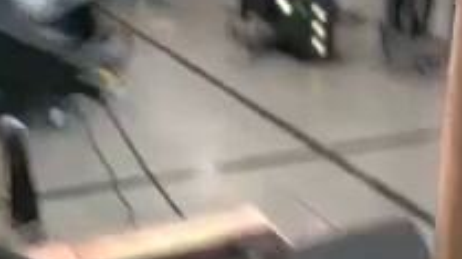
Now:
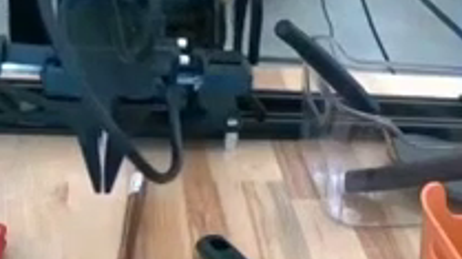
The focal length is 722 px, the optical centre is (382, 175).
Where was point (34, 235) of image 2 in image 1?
out of view
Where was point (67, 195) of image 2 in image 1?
out of view
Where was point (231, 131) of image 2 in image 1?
out of view
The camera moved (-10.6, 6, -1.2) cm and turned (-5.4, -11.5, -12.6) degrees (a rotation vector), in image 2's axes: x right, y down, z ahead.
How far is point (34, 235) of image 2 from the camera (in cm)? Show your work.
Match in image 1: out of view, so can't triangulate
Depth ≈ 50.5 cm
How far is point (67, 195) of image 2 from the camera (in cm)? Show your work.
Match in image 1: out of view, so can't triangulate
Depth ≈ 55.2 cm
